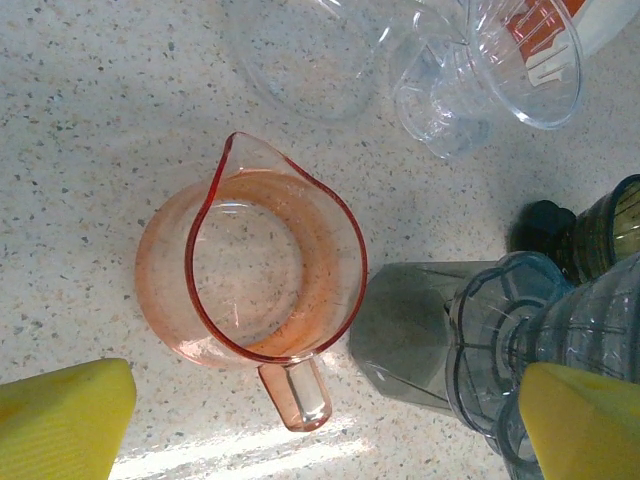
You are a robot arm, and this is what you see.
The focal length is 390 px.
> how far away is the pink jug seen at column 250, row 270 from the camera in this shot
Answer in cm. Digits only.
23.2
> Tell me the distance from the viewpoint to the spot at pixel column 608, row 235. Answer in cm. Digits only.
25.6
> Work out how far the spot at pixel column 455, row 410 is from the camera's viewpoint. Answer in cm. Digits only.
17.7
> How long would a straight line from the spot at pixel column 32, row 149 to the pink jug seen at column 250, row 270 be in cm? Digits only.
12.6
> Estimate the camera's range to the spot at pixel column 493, row 164. Answer in cm. Digits only.
33.4
